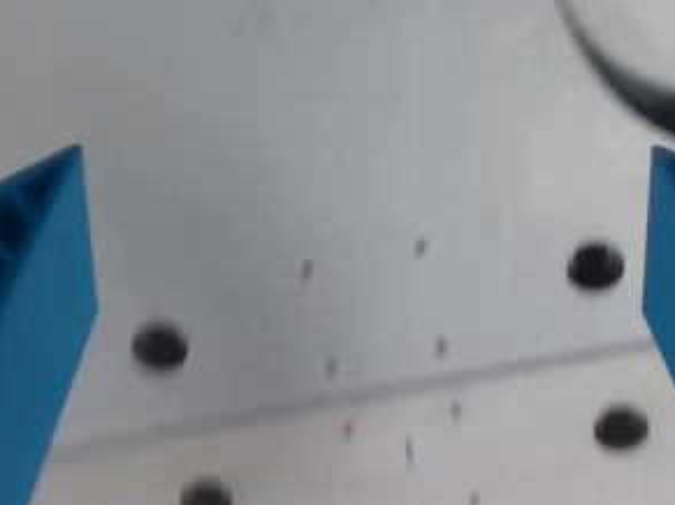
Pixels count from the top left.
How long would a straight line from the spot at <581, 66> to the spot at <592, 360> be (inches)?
4 in
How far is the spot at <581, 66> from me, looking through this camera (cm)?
41 cm
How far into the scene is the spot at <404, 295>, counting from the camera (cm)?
45 cm
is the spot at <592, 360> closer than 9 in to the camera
No
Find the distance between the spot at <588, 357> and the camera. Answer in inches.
18 in
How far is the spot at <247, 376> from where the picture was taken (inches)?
18 in
